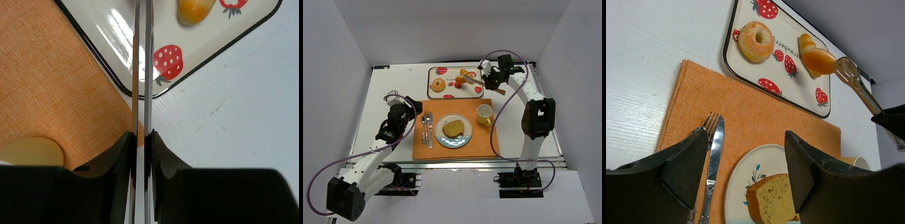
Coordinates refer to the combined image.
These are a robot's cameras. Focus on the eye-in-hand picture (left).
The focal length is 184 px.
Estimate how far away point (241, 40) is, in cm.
26.8
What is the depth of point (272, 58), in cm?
27.9
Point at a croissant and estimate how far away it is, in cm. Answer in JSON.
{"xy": [194, 9], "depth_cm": 22.3}
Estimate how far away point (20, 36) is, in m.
0.223
